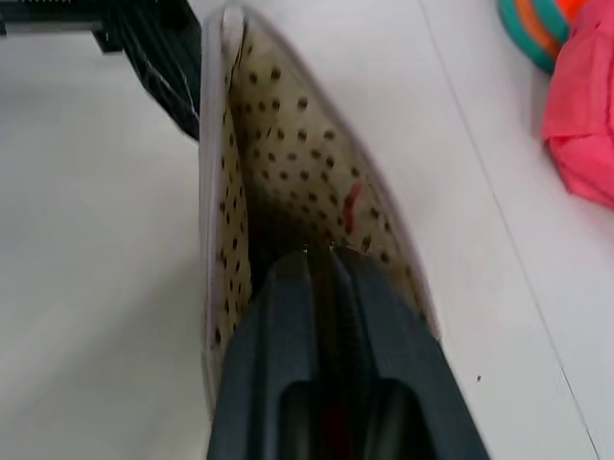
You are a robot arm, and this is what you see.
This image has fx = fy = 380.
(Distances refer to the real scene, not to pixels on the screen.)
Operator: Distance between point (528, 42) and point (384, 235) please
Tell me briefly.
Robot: Somewhere around 405 mm.
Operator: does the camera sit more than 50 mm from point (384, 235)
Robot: Yes
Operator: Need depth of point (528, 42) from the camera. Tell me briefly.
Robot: The depth is 387 mm.
